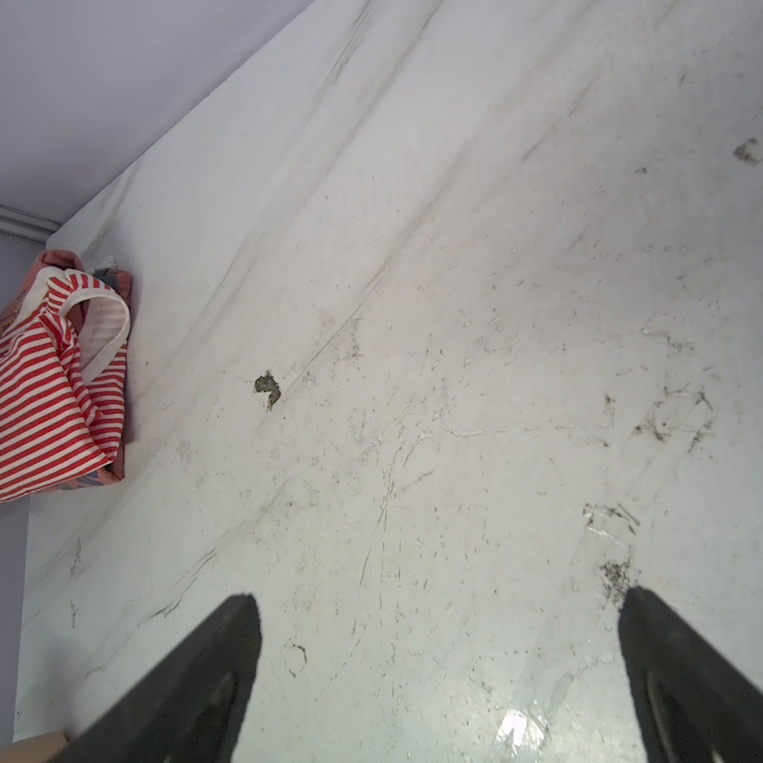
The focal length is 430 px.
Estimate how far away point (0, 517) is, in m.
0.58
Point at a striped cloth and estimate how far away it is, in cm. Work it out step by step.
Position in the image: (45, 379)
Edges: (27, 305), (44, 489)
Apparent span = sqrt((44 - 27)**2 + (489 - 305)**2) = 185 px
Actual span ~ 18.6 cm
Distance from the camera = focal length * actual span / apparent span = 430 * 18.6 / 185 = 43.2 cm
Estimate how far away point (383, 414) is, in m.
0.26
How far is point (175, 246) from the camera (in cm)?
41.5
